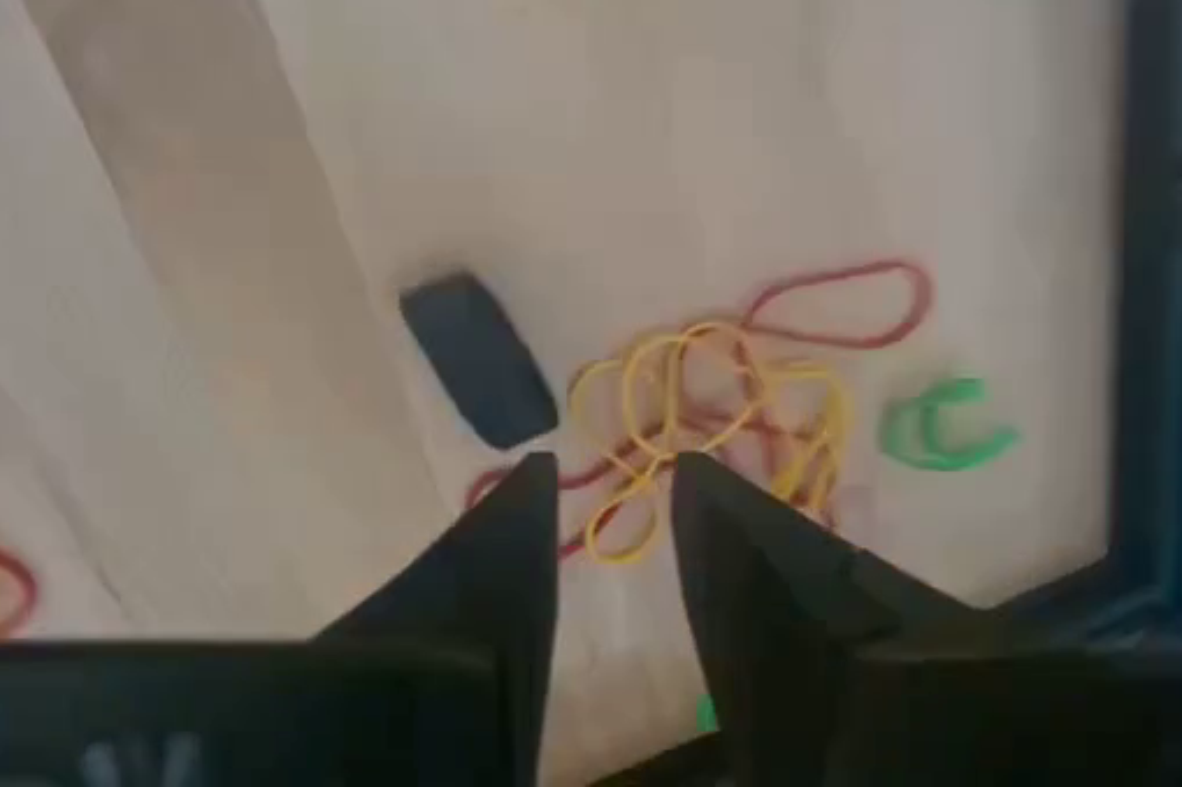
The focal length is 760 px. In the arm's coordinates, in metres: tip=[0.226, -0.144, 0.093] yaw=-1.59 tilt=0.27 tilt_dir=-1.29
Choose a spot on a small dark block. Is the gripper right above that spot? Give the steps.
Small dark block: pixel (479, 358)
Where the gripper would land: (470, 333)
Gap right in the image ≈ 0.002 m
Gap up in the image ≈ -0.008 m
Image right, in the arm's axes = (cos(yaw), sin(yaw)) = (cos(-1.59), sin(-1.59)) = (-0.019, -1.000)
Image up, in the arm's axes = (-sin(yaw), cos(yaw)) = (1.000, -0.019)
Move = gap right × image right + gap up × image up = 0.002 × (-0.019, -1.000) + (-0.008) × (1.000, -0.019) = (-0.008, -0.002) m
New position = tip + move = (0.226, -0.144) + (-0.008, -0.002) = (0.218, -0.146) m
Length of the move = √((-0.008)² + (-0.002)²) = 0.008 m
Lined up (within 0.02 m)? 0.008 < 0.02, so yes
